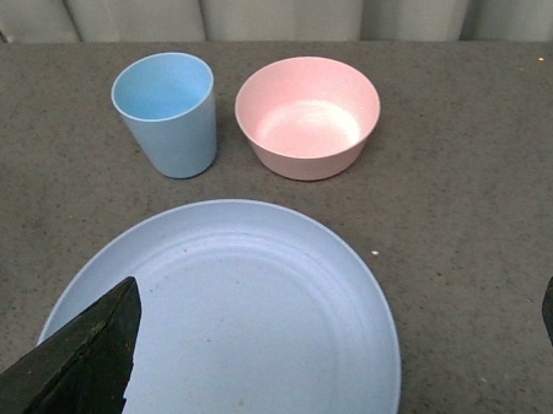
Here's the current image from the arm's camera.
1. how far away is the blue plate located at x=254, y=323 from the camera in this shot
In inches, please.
It's about 13.2 in away.
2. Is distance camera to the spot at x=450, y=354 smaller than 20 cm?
nope
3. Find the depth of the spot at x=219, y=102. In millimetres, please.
Roughly 474 mm from the viewpoint.
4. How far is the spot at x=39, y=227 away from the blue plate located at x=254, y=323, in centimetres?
Roughly 19.9 cm in a straight line.
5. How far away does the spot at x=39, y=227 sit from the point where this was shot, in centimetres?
40.2 cm from the camera.
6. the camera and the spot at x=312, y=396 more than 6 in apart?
yep
